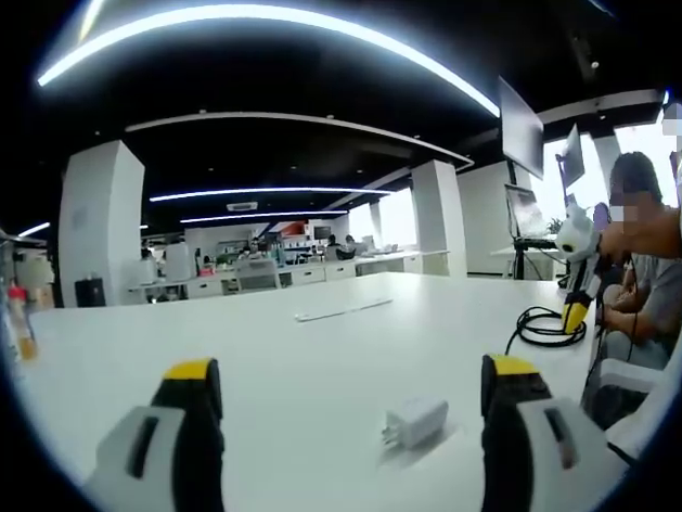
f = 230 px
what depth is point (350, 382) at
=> That's 26.7 cm.
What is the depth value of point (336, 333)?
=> Its depth is about 46.0 cm.
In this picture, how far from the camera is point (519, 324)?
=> I'd estimate 30.8 cm.
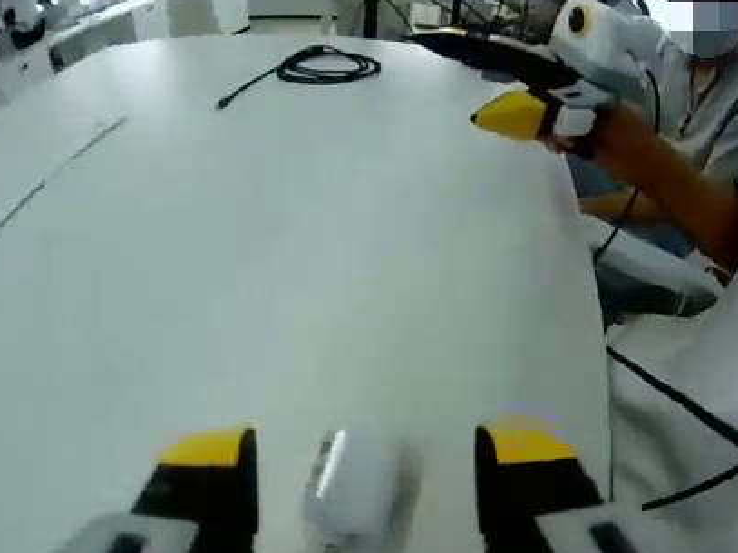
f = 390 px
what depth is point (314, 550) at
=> That's 14.1 cm.
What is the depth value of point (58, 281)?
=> Its depth is about 23.2 cm.
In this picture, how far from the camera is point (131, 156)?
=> I'd estimate 35.2 cm.
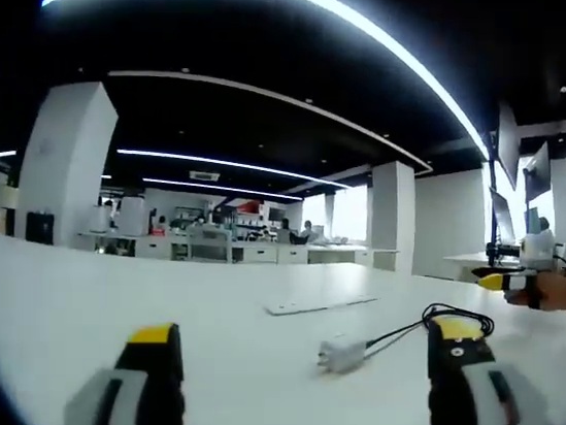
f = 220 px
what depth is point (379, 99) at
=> That's 252.7 cm.
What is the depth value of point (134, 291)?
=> Its depth is about 38.2 cm.
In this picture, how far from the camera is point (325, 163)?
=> I'd estimate 506.3 cm.
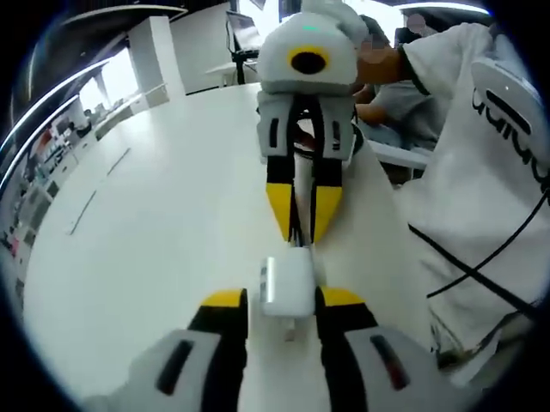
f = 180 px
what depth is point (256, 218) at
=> That's 18.2 cm.
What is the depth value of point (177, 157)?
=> Its depth is about 27.7 cm.
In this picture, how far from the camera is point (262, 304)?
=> I'd estimate 9.5 cm.
